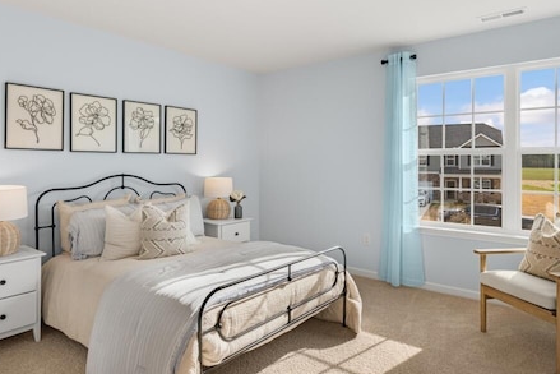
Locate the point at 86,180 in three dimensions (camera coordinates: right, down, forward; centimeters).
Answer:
(-183, -7, 374)

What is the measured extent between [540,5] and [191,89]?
353 centimetres

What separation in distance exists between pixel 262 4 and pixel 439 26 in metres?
1.72

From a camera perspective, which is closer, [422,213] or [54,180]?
[54,180]

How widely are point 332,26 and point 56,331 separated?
11.4 feet

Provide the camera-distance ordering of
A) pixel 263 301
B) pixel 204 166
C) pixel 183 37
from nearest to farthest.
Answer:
1. pixel 263 301
2. pixel 183 37
3. pixel 204 166

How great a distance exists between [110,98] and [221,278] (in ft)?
7.69

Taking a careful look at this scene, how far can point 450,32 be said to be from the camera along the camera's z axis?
3.74 m

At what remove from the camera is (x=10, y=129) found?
10.5ft

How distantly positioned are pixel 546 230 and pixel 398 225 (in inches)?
56.3

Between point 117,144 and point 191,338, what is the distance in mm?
2552

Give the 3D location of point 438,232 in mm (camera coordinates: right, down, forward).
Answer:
(1647, 471, 4072)

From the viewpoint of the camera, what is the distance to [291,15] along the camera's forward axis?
3318 millimetres

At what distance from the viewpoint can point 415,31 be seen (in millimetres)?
3720

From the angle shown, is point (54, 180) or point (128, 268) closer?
point (128, 268)

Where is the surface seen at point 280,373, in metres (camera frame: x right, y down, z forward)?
(0.00, 1.19, 2.58)

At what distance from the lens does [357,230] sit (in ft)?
15.4

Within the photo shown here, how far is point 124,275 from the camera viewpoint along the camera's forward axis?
2.63 meters

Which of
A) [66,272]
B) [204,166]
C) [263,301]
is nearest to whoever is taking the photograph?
[263,301]

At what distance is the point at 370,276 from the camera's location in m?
4.61

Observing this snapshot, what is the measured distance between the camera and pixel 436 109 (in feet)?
13.6

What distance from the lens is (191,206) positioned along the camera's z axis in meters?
4.08

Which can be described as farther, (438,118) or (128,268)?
(438,118)
